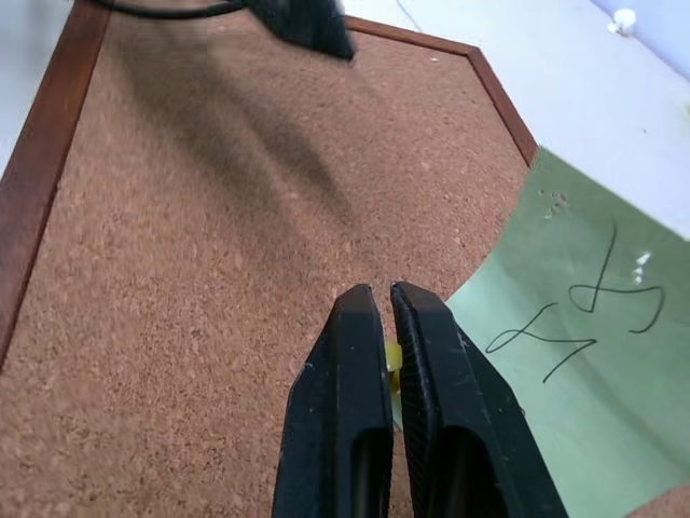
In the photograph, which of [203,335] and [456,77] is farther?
[456,77]

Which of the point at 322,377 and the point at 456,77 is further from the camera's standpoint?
the point at 456,77

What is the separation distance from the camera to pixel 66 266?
0.480ft

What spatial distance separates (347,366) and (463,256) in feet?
0.51

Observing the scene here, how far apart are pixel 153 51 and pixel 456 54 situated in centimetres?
23.4

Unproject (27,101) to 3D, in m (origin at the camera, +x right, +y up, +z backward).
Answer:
(-0.141, 0.071, -0.190)

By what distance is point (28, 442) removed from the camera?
115 mm

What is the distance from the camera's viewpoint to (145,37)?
23.3cm

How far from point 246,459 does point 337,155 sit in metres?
0.15

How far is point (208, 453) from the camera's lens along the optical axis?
0.13 m

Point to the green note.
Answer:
(561, 357)

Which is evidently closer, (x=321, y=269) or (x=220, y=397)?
(x=220, y=397)

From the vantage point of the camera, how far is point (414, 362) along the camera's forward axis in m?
0.07

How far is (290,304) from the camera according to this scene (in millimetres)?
164

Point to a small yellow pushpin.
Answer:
[394,357]

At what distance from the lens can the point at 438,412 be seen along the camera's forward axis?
60mm

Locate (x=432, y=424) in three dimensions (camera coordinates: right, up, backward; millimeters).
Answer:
(13, -24, -60)

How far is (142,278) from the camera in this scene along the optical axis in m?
0.15
